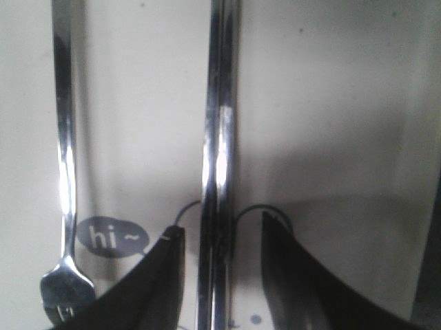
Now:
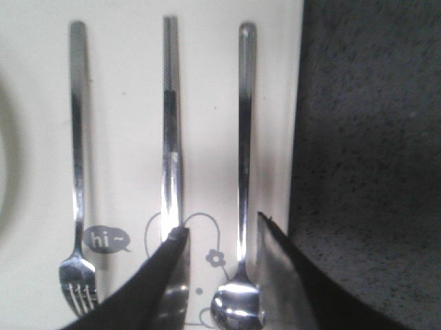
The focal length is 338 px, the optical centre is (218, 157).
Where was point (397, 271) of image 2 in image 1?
out of view
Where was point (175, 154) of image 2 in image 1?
[227, 110]
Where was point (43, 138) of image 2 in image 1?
[10, 77]
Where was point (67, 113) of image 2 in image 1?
[46, 36]
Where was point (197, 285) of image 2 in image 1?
[253, 312]
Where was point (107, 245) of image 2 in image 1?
[114, 245]
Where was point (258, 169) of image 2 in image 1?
[367, 139]
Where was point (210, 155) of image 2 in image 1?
[285, 114]
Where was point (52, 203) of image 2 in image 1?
[29, 180]
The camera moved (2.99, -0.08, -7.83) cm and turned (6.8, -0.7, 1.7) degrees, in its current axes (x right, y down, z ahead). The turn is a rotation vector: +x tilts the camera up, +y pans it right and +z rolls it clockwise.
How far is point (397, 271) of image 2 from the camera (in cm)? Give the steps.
Match in image 1: out of view, so can't triangulate
Depth by eye: about 19.0 cm
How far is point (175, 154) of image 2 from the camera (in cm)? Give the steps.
Match in image 1: (227, 110)
Lens distortion: small
Corrected for the turn = (227, 110) rotated by (-6.8, 0.7, -1.7) degrees = (230, 150)
Shift in x = 230 - 175 = 55 px
Pixels from centre = 230 - 218 = 12 px
Depth = (focal length * move right - pixels from centre * move ahead) / shift = (338 * 2.99 - 12 * (-7.83)) / 55 = (1010.62 - (-93.96)) / 55 = 1104.58 / 55 = 20.1 cm
